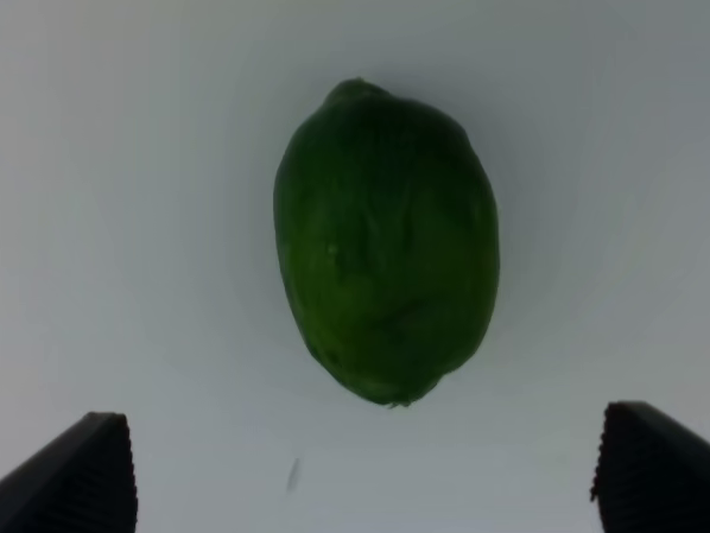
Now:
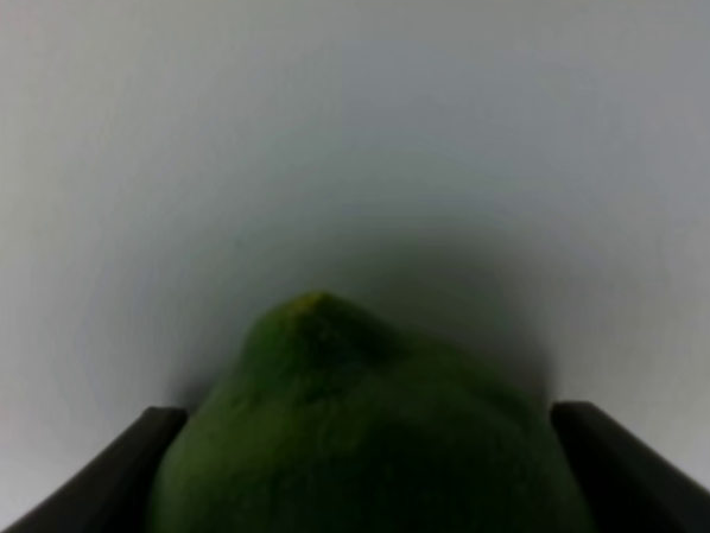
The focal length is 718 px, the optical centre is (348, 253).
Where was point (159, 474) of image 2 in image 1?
on the gripper
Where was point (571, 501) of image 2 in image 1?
on the gripper
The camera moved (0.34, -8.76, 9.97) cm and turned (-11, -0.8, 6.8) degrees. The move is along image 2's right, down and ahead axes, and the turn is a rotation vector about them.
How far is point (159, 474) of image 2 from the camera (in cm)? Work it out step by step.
Match in image 1: it moves with the camera, so can't triangulate
Depth by eye: about 10.1 cm
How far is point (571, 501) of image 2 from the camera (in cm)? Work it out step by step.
Match in image 1: it moves with the camera, so can't triangulate
Depth by eye: about 9.4 cm
